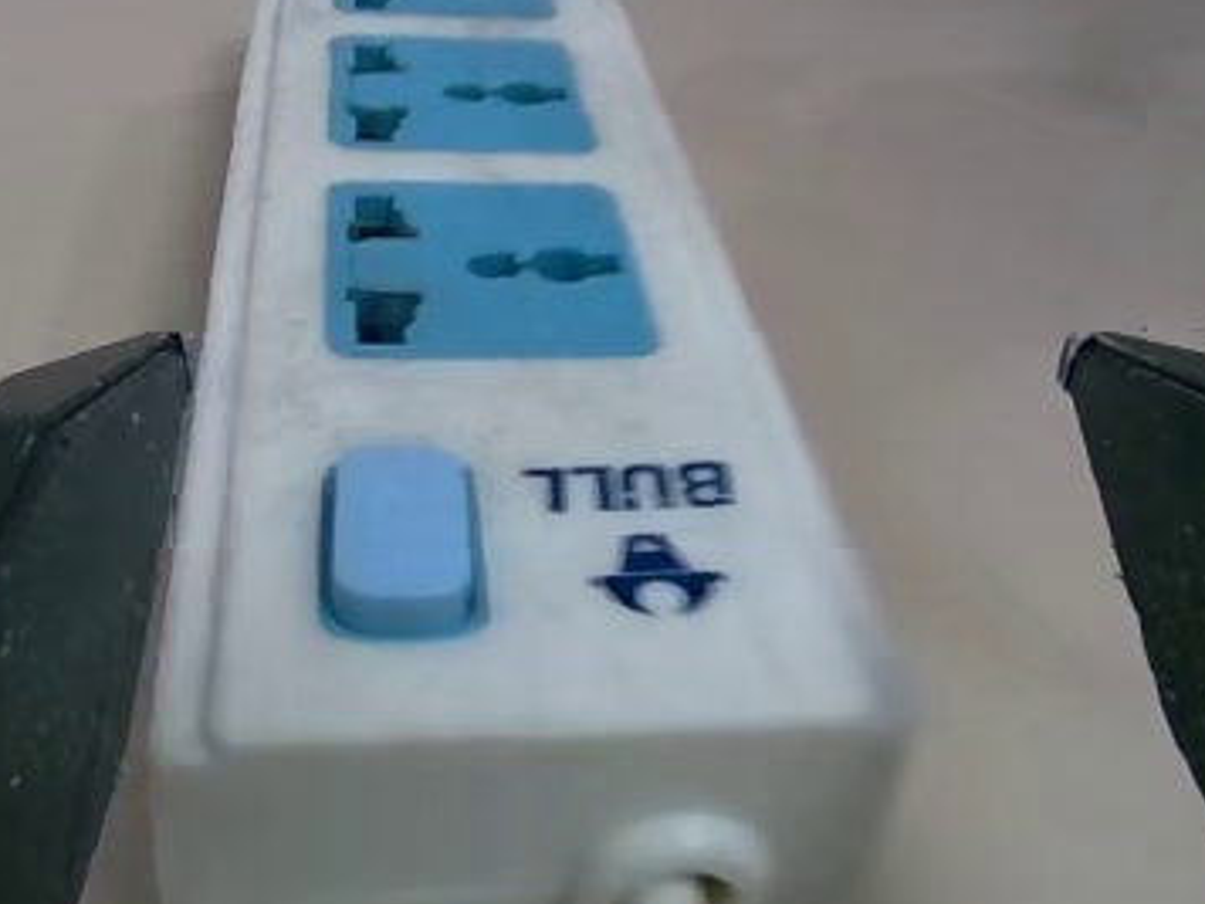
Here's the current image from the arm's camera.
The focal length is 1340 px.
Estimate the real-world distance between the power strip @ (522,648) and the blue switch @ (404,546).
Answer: 0.5 in.
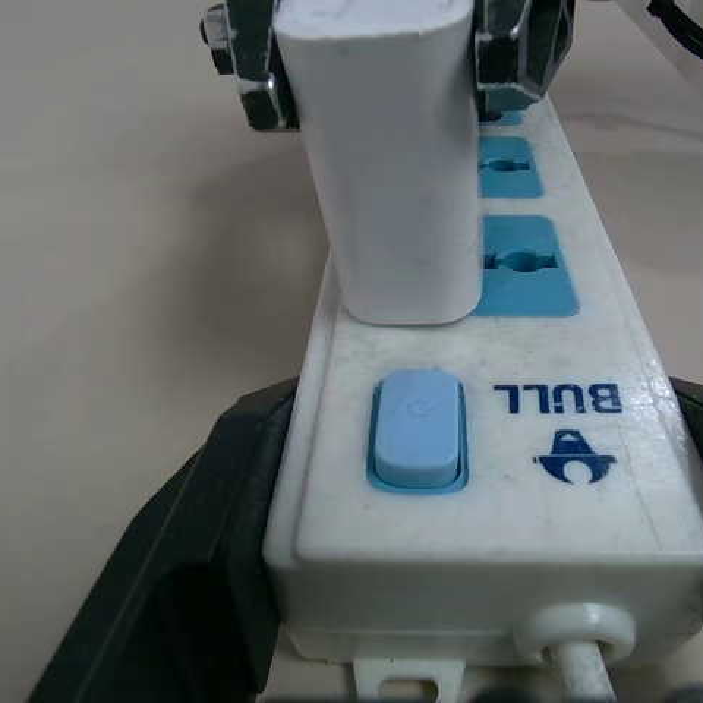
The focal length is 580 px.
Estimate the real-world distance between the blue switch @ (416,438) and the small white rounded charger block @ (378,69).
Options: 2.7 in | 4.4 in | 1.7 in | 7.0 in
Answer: 1.7 in
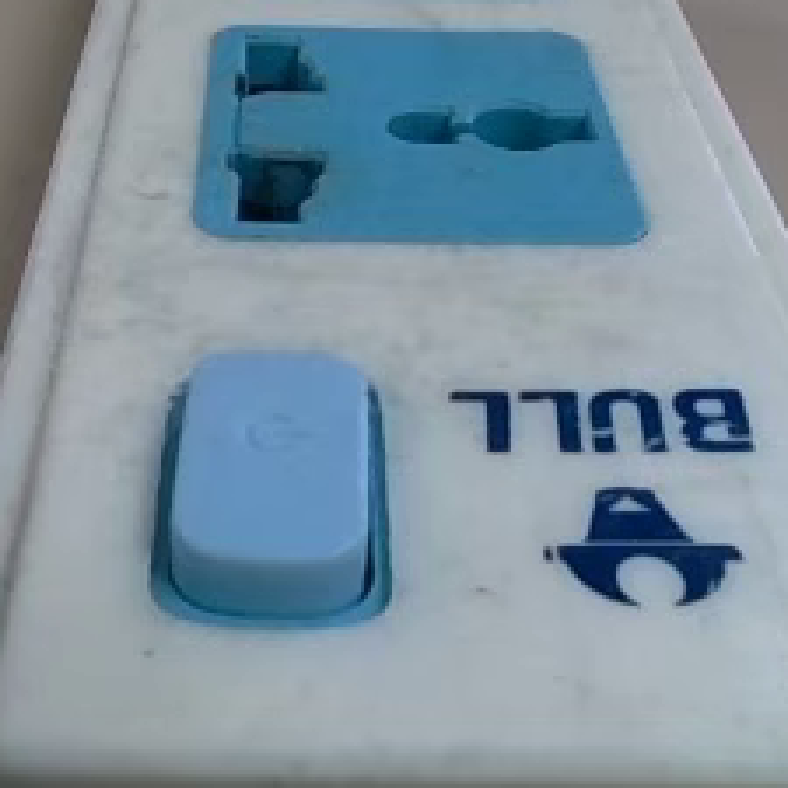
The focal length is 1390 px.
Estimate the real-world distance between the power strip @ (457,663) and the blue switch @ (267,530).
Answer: 0.5 in.
